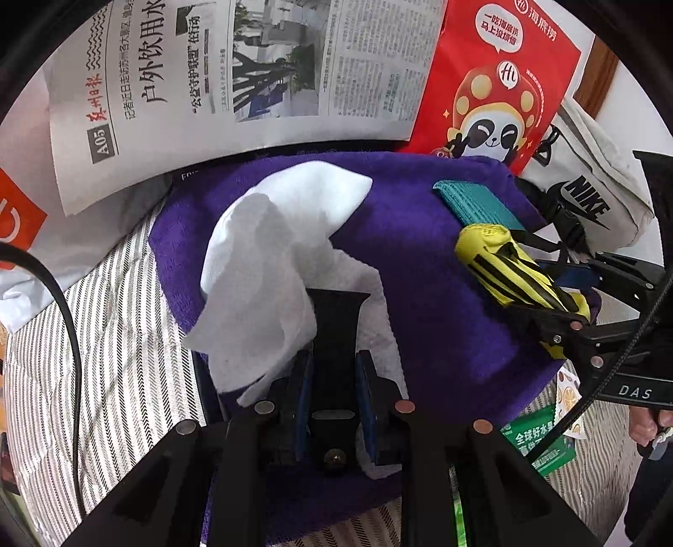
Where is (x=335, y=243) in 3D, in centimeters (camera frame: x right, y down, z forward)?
(0.2, -3.3, 17.3)

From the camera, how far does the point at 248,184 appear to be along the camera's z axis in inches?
6.34

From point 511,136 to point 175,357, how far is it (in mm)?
390

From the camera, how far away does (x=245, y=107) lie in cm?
12.9

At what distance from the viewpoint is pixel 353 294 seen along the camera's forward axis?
0.410 feet

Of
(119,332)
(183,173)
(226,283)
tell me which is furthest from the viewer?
(183,173)

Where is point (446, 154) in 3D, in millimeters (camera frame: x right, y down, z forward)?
(120, -145, 224)

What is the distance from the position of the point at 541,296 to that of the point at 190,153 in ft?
0.703

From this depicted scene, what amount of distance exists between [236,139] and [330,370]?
0.150m

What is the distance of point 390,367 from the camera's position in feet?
0.412

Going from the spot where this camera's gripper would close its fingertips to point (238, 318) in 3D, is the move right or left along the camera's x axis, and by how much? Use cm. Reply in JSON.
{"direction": "left", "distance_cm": 3.6}

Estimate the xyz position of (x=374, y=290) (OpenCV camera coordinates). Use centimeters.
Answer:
(2.2, -0.1, 13.5)

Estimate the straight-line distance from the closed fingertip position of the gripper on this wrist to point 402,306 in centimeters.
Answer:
5.8

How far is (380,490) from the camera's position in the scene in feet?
0.323

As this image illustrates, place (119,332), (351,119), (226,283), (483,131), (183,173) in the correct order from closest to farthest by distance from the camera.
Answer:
1. (226,283)
2. (119,332)
3. (183,173)
4. (351,119)
5. (483,131)

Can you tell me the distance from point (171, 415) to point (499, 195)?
360 mm

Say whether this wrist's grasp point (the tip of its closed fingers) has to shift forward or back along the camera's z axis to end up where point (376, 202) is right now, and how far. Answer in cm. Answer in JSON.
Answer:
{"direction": "forward", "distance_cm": 7.2}

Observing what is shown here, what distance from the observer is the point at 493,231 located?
0.420 feet

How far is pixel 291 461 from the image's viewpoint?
6.5 centimetres

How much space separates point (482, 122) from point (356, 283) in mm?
235

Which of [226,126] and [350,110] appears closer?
[226,126]

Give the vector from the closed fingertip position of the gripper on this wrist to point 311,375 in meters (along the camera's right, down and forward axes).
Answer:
(-0.009, 0.002, -0.022)

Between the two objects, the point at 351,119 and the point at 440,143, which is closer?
the point at 351,119

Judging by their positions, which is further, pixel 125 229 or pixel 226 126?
pixel 125 229

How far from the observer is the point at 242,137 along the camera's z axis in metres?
0.141

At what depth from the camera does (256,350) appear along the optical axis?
9.8cm

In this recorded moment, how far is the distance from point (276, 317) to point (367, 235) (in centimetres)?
10.9
